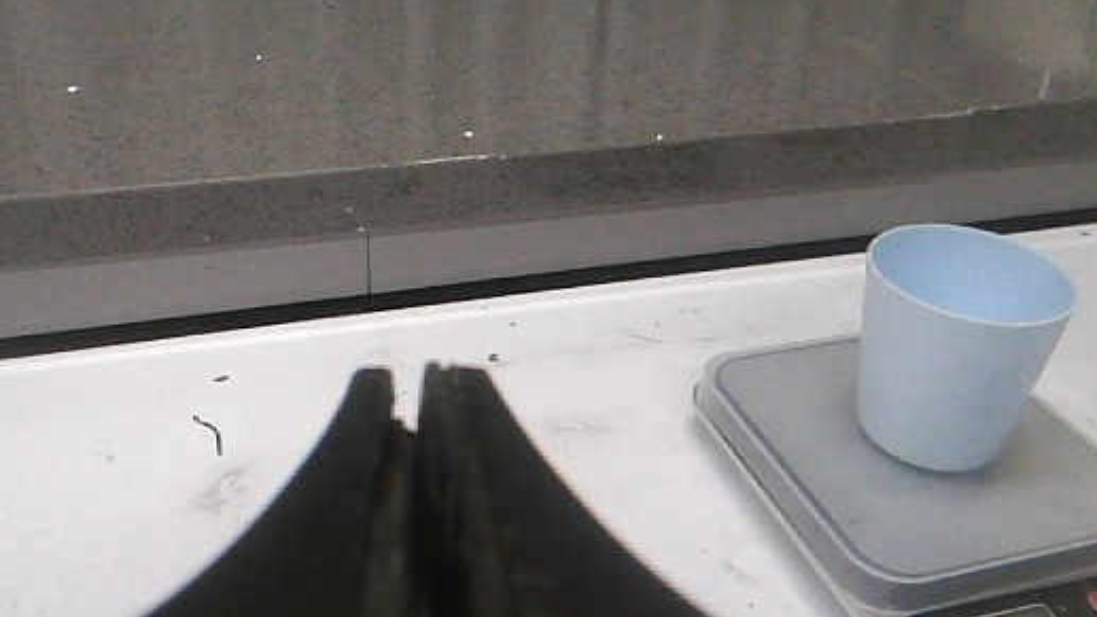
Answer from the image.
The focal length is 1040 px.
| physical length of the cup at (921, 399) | 10 centimetres |
